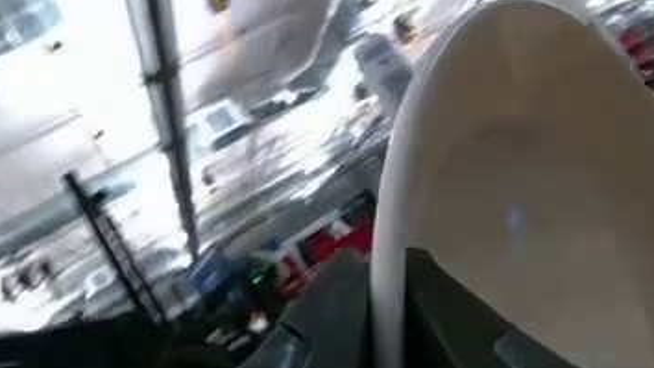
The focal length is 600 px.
Please tell me whether the point at x=523, y=147 or the point at x=322, y=294 is farther from the camera.
(A) the point at x=322, y=294
(B) the point at x=523, y=147
B
Verify: the point at x=460, y=169 has smaller depth from the camera than the point at x=21, y=19.
(A) No
(B) Yes
B
For this image, determine the depth of the point at x=292, y=171.
(A) 5.2 metres
(B) 9.7 metres
(C) 33.5 metres
(D) 18.0 metres
A
Next, the distance between the point at x=150, y=250 and the point at x=305, y=119.
(A) 1.7 metres
(B) 1.2 metres
(C) 3.5 metres
(D) 2.4 metres
A
